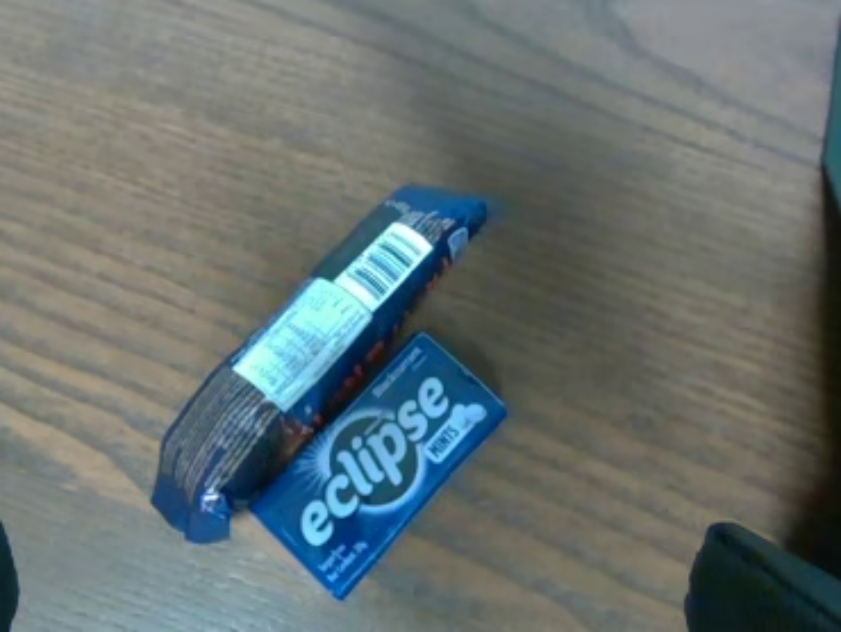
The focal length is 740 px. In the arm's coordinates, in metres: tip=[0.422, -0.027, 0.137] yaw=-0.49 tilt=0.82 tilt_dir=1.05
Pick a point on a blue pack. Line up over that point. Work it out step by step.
Blue pack: pixel (357, 483)
Spot straight below the gripper: (325, 576)
Gap right in the picture ≈ 0.009 m
Gap up in the picture ≈ 0.026 m
Picture right, in the arm's axes = (cos(yaw), sin(yaw)) = (cos(-0.49), sin(-0.49)) = (0.882, -0.471)
Picture up, in the arm's axes = (-sin(yaw), cos(yaw)) = (0.471, 0.882)
Move = gap right × picture right + gap up × picture up = 0.009 × (0.882, -0.471) + 0.026 × (0.471, 0.882) = (0.020, 0.019) m
Goal = tip + move = (0.422, -0.027) + (0.020, 0.019) = (0.442, -0.008) m
Length of the move = √(0.020² + 0.019²) = 0.028 m
Lined up to begin with (within 0.02 m)? 0.028 ≥ 0.02, so no
